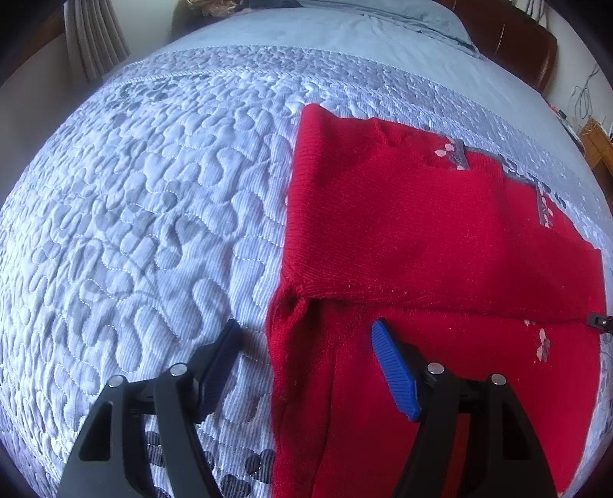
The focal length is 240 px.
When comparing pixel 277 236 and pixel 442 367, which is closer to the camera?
pixel 442 367

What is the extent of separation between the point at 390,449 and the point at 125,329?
160 mm

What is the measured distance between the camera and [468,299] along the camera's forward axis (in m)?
0.121

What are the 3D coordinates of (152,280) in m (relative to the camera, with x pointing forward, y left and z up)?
(0.120, 0.092, -0.012)

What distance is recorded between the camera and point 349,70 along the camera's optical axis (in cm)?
26.7

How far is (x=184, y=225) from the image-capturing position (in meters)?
0.138

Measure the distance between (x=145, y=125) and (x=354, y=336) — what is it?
28.2 centimetres

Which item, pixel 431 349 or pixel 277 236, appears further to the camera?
pixel 277 236

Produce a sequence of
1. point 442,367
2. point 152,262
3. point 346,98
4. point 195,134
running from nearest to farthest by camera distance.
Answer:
point 442,367, point 152,262, point 195,134, point 346,98

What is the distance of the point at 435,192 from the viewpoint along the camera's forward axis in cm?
15.0

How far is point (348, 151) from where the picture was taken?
15.6 centimetres

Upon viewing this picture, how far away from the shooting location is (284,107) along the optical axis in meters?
0.201

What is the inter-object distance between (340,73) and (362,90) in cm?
5.6

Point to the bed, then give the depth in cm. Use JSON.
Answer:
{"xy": [133, 230], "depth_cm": 13.3}

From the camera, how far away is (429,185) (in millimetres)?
154

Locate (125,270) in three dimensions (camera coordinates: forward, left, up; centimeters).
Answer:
(12.0, 11.7, -0.6)

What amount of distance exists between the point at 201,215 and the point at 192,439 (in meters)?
0.131

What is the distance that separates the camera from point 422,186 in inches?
6.01
